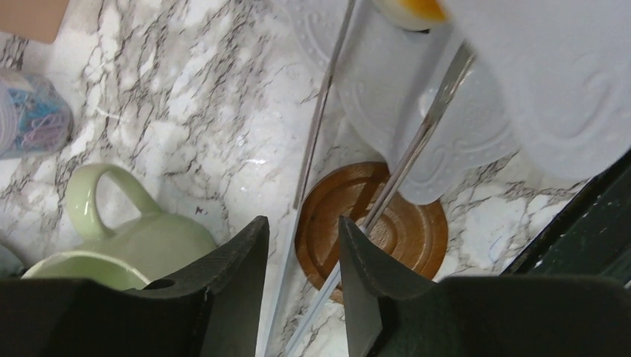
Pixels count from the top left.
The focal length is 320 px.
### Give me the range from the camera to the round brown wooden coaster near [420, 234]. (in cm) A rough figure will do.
Looks like 23 centimetres.

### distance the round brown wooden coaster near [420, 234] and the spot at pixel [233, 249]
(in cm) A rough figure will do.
It's about 16 centimetres.

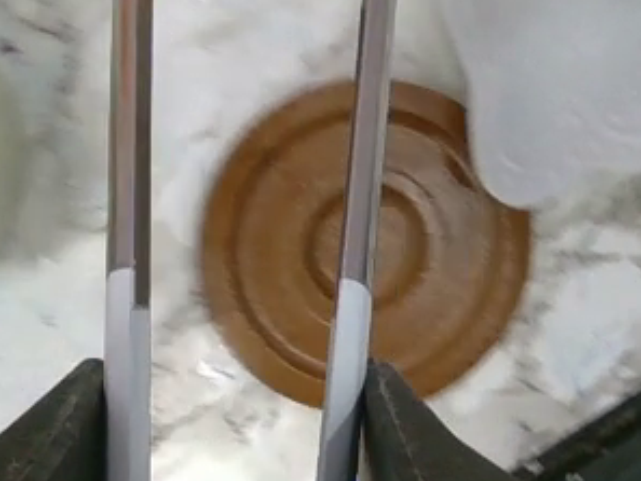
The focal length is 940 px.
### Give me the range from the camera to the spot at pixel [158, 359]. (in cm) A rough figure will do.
Looks like 31 centimetres.

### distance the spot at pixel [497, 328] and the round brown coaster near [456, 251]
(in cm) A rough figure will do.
It's about 3 centimetres.

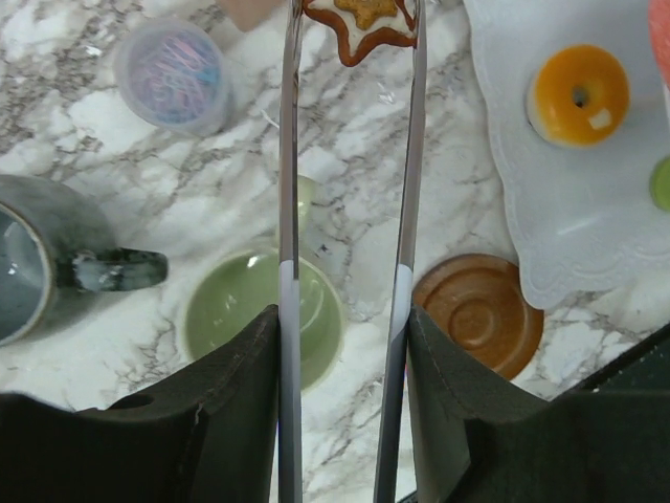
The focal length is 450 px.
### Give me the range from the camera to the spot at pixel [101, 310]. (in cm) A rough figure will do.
Looks like 33 centimetres.

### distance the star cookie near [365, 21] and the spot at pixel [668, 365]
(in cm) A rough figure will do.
It's about 39 centimetres.

